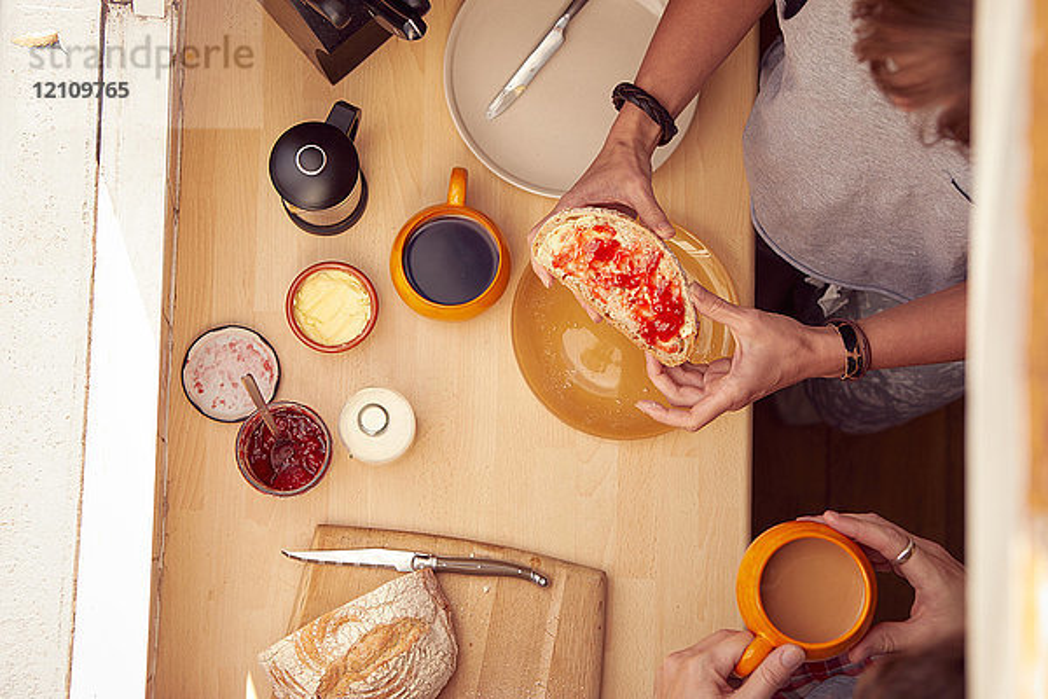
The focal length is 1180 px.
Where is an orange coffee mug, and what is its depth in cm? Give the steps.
Pixel: (804, 593)
Opposite edges: (736, 666), (861, 551)
Span in the image = sqrt((861 - 736)^2 + (666 - 551)^2) = 170 px
Real span: about 12.7 cm
Depth = focal length * real span / span in the image = 1180 * 12.7 / 170 = 88.2 cm
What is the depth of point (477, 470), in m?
1.02
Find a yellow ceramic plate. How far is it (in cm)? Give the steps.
Pixel: (603, 353)
Opposite edges: (526, 381), (737, 296)
Span in the image = sqrt((737 - 526)^2 + (381 - 296)^2) = 227 px
Real span: about 19.8 cm
Depth = focal length * real span / span in the image = 1180 * 19.8 / 227 = 102.9 cm
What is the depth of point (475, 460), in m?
1.02
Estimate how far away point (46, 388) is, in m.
0.79
